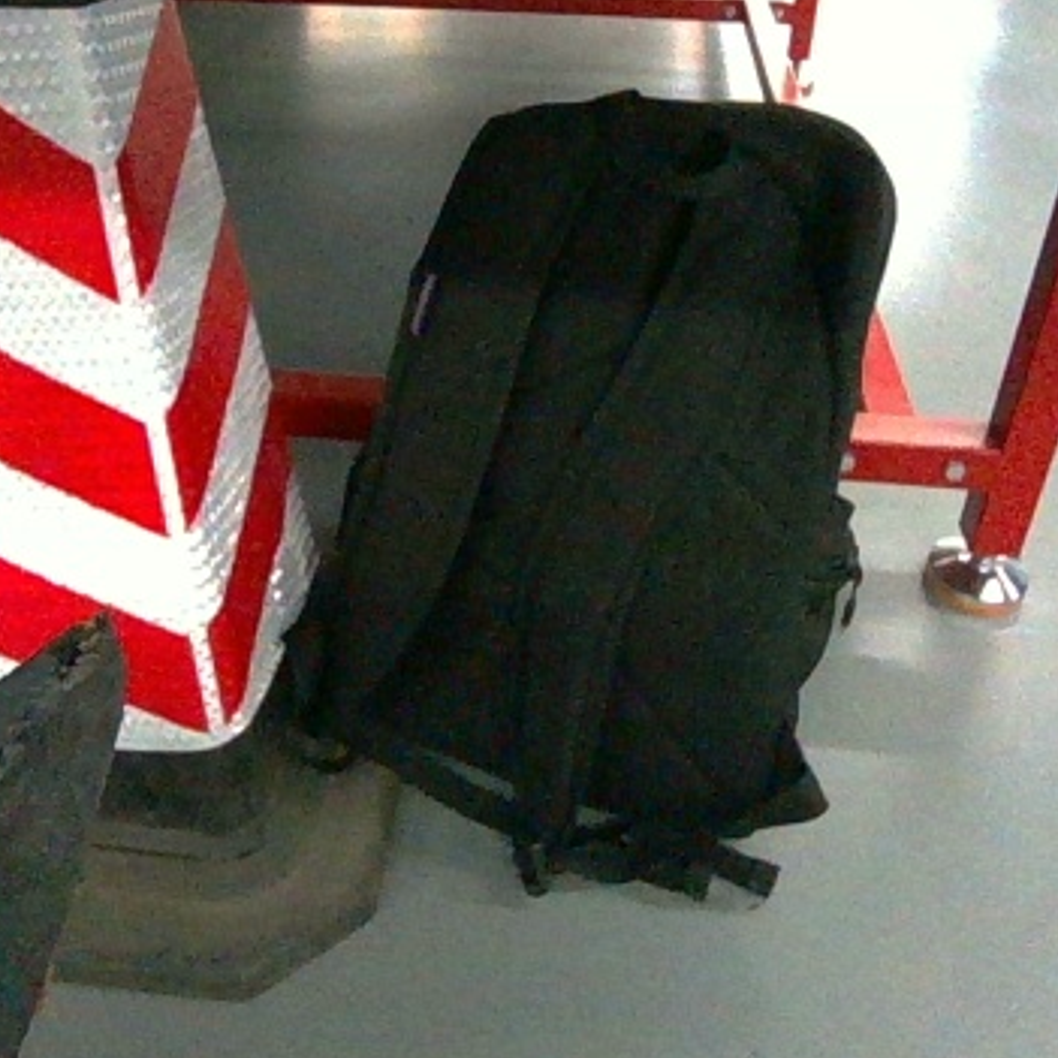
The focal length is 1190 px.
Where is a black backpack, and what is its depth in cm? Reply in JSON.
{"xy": [640, 447], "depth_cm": 67.1}
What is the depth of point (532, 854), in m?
0.719
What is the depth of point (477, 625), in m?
0.732
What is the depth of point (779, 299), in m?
0.683
